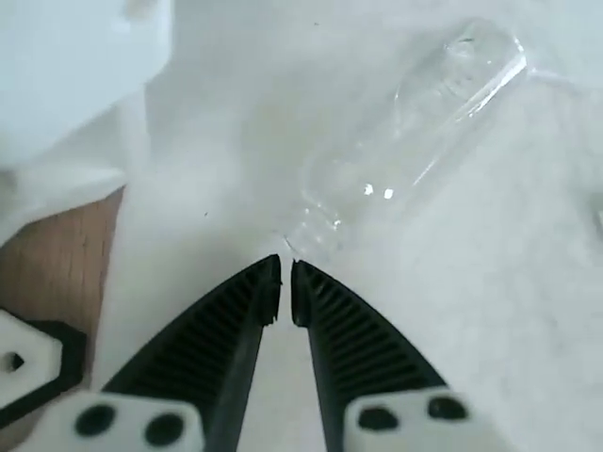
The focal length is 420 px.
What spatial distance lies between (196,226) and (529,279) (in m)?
0.138

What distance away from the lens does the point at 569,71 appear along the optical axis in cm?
23.3

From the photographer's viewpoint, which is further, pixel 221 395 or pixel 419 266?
pixel 419 266

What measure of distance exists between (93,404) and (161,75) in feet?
0.384

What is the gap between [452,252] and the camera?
17.2 centimetres

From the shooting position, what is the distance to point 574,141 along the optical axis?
21.6cm

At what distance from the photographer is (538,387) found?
0.544ft

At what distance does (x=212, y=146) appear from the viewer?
0.151 m

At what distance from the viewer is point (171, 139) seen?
0.147 m

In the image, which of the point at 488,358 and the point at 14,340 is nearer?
the point at 14,340

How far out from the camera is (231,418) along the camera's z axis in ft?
0.295

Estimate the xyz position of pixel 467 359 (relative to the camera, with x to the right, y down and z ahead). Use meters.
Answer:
(0.060, 0.050, 0.160)

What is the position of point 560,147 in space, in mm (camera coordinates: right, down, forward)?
(124, -39, 211)

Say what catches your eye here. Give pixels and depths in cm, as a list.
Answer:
- uncapped bottle (424, 121): 18.7 cm

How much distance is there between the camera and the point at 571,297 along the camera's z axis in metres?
0.184

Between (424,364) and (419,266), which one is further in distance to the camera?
(419,266)

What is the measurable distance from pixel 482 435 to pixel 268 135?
12.1cm

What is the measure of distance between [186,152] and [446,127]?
4.48 inches
